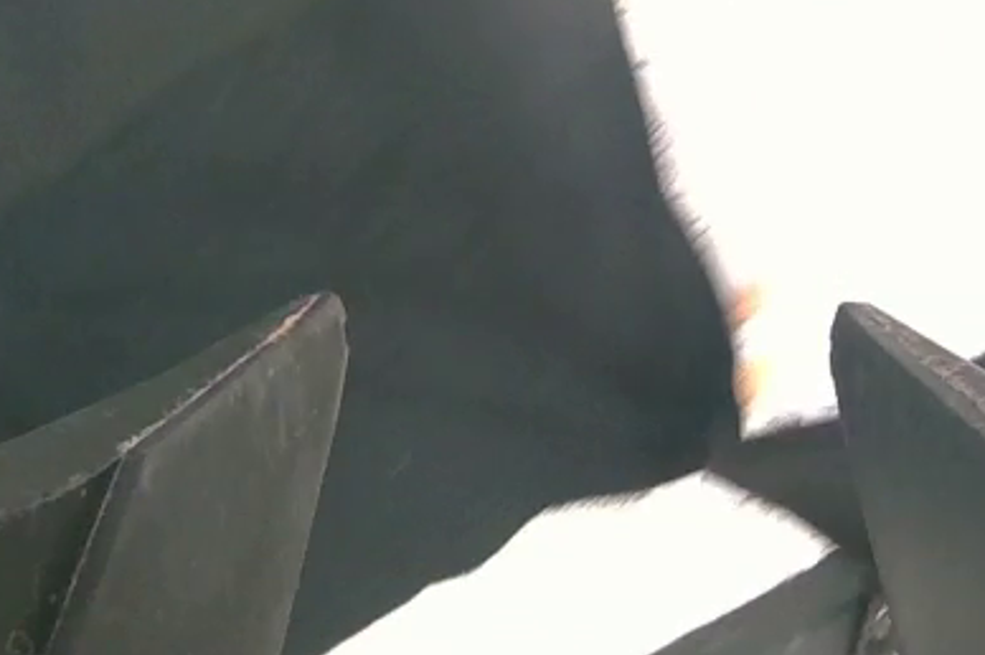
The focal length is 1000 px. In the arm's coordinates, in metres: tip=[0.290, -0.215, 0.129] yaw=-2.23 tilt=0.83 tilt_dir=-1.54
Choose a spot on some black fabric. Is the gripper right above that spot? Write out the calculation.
Black fabric: pixel (313, 54)
Going straight down, the gripper lands at: (292, 147)
Gap right in the image ~ 0.007 m
Gap up in the image ~ 0.019 m
Image right, in the arm's axes = (cos(yaw), sin(yaw)) = (cos(-2.23), sin(-2.23)) = (-0.612, -0.790)
Image up, in the arm's axes = (-sin(yaw), cos(yaw)) = (0.790, -0.612)
Move = gap right * image right + gap up * image up = 0.007 * (-0.612, -0.790) + 0.019 * (0.790, -0.612) = (0.011, -0.017) m
Target = tip + move = (0.290, -0.215) + (0.011, -0.017) = (0.301, -0.232) m
Length of the move = sqrt(0.011**2 + (-0.017)**2) = 0.02025 m
Lined up (within 0.02 m)? 0.02025 >= 0.02, so no
